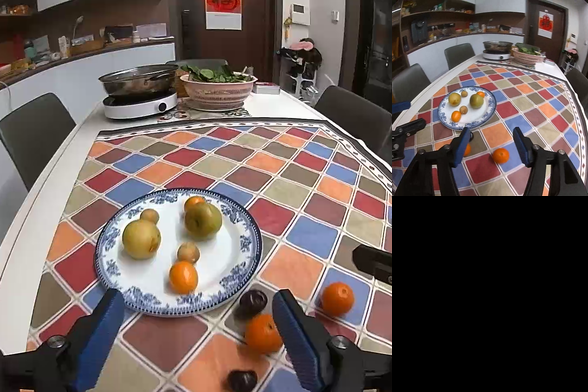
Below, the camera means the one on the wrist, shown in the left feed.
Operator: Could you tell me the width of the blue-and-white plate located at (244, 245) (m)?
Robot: 0.214 m
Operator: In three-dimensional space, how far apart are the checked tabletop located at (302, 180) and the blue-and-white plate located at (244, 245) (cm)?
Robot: 21.6 cm
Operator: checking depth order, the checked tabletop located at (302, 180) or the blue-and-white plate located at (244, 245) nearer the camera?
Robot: the blue-and-white plate
